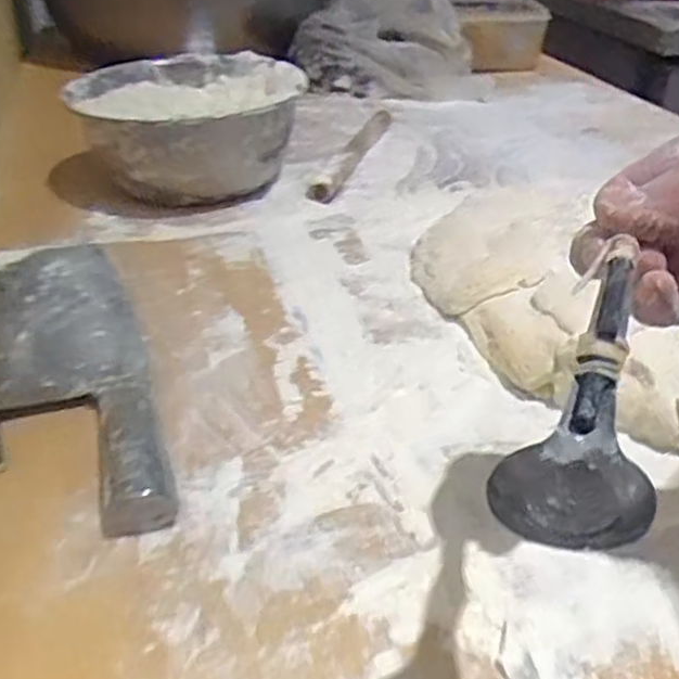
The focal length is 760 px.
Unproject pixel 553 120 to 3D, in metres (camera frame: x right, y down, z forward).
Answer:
(0.261, -0.266, 0.929)

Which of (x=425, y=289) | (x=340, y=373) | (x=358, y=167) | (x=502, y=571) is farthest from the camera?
(x=358, y=167)

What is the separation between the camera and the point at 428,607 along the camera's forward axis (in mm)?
318

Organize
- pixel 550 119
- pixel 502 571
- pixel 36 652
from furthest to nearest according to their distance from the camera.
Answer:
1. pixel 550 119
2. pixel 502 571
3. pixel 36 652

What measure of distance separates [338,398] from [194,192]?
0.287 m

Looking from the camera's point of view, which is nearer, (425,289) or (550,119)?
(425,289)

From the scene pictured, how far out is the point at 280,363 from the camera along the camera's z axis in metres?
0.474

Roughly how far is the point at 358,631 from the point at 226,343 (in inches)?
8.91

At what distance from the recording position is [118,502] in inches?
13.34

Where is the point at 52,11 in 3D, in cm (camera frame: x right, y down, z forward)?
(-39.6, -45.3, 104.7)

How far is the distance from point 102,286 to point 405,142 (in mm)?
422

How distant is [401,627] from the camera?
312 millimetres

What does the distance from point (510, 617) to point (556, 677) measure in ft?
0.095

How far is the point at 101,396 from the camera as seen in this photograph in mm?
420

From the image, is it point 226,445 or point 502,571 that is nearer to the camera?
point 502,571

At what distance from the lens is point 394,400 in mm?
445

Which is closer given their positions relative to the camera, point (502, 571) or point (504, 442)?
point (502, 571)

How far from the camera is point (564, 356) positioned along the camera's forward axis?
44.1cm

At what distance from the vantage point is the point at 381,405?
443 millimetres

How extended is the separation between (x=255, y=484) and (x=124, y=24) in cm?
89.0

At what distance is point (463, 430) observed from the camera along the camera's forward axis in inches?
16.92

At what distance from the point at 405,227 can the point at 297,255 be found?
0.345 feet

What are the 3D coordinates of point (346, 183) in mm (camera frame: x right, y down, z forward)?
(7, -144, 704)
